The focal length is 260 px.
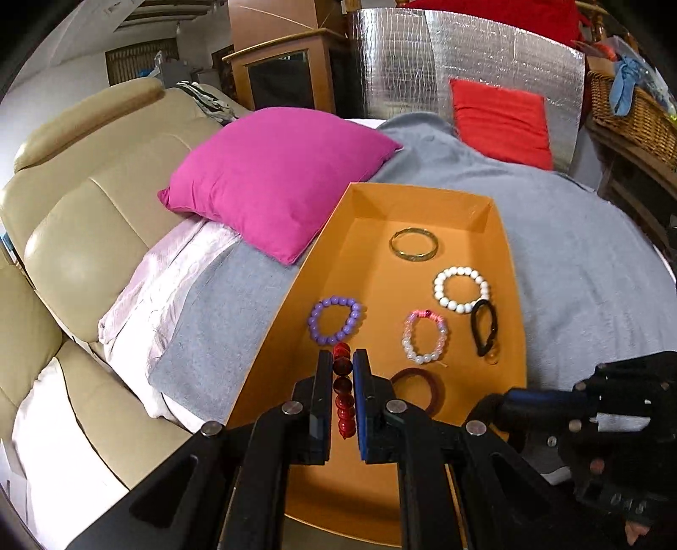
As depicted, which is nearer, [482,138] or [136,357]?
[136,357]

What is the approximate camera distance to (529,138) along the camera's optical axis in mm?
633

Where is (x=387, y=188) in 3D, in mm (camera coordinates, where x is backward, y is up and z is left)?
(-329, 138, -67)

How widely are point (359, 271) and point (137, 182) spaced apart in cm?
49.7

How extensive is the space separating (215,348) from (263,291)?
0.090 metres

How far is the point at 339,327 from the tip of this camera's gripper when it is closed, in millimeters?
125

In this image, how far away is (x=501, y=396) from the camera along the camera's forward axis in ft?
0.370

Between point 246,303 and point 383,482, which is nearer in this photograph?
point 383,482

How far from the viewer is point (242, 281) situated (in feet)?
1.050

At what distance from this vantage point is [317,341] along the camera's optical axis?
24.5 centimetres

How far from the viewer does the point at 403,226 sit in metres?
0.353

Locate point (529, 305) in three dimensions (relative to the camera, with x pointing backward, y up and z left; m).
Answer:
(-0.241, -0.017, -0.220)

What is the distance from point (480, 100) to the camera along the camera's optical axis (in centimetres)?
68.2

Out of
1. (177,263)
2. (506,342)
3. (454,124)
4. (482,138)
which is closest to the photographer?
(506,342)

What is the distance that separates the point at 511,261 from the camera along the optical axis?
211 mm

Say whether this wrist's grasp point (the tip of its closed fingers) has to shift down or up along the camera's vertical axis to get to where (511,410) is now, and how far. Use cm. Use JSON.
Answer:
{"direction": "down", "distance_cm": 2.6}

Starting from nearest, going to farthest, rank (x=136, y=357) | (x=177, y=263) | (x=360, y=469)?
(x=360, y=469) < (x=136, y=357) < (x=177, y=263)

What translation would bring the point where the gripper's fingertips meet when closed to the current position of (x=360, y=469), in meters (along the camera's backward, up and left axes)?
(-0.037, -0.105, -0.018)

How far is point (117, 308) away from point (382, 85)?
1.176 metres

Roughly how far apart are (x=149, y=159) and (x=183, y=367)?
1.607ft

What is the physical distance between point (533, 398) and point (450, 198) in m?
0.279

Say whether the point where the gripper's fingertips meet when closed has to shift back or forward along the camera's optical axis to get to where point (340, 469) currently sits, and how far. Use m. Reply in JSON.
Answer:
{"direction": "forward", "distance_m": 0.039}

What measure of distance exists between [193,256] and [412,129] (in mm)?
629

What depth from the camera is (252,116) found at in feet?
1.464

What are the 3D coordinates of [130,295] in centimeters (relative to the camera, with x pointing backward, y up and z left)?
(-34.7, -0.8, 36.2)

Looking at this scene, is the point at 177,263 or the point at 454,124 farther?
the point at 454,124

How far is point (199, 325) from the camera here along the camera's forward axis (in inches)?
11.36
